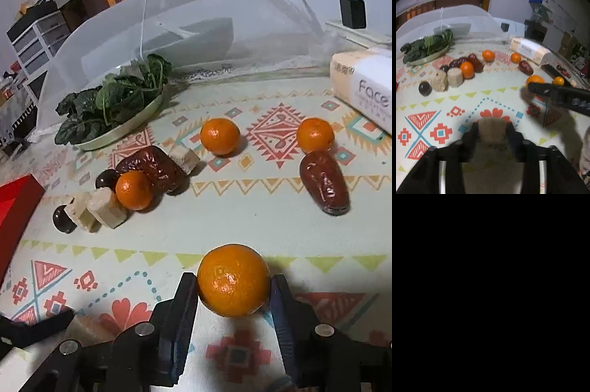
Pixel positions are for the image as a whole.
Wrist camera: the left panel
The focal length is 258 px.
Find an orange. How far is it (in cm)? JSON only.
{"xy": [233, 278], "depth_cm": 10.8}
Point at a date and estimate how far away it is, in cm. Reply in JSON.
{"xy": [325, 185], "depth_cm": 16.1}
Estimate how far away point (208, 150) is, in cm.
25.3
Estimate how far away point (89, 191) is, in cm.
27.0
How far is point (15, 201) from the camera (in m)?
0.255
